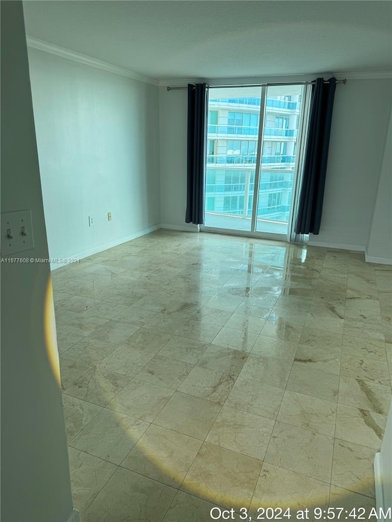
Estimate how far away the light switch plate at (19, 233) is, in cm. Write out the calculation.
Endpoints: (17, 210), (17, 254)
Physical span: about 11.6 cm
Apparent span = 254 - 210 = 44 px
Focal length: about 350 px
Distance = focal length * physical span / apparent span = 350 * 11.6 / 44 = 92.3 cm
